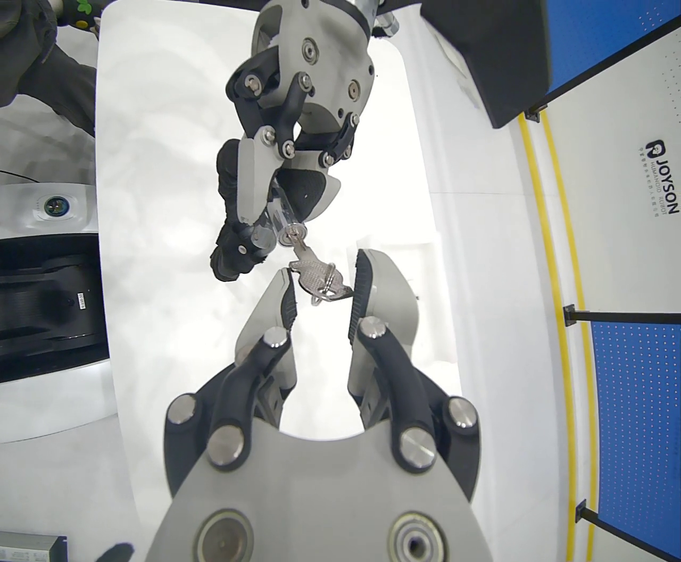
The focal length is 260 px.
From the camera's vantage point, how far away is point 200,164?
0.401 metres

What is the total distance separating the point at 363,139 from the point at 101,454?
1231 millimetres

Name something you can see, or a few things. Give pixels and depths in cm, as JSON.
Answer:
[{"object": "keyhole", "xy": [291, 234], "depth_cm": 14.3}, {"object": "key", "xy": [313, 277], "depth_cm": 11.6}]

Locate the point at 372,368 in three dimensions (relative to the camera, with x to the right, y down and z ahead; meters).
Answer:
(0.013, 0.030, 0.079)

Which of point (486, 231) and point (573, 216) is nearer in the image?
point (486, 231)

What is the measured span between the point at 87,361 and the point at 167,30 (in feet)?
2.262

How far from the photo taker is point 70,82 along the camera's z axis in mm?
471

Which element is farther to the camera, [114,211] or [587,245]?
[587,245]

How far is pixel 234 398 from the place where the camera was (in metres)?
0.068

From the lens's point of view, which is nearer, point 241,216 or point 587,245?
point 241,216

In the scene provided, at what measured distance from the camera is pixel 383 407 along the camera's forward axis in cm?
7.0

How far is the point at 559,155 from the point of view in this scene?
1762mm

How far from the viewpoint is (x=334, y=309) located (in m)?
0.452

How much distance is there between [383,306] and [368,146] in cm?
49.5

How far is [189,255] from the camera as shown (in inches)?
15.09

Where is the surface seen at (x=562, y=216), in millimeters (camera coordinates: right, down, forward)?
(1730, -422, 1752)

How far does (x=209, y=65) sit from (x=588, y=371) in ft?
8.626

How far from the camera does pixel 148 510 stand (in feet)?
1.084
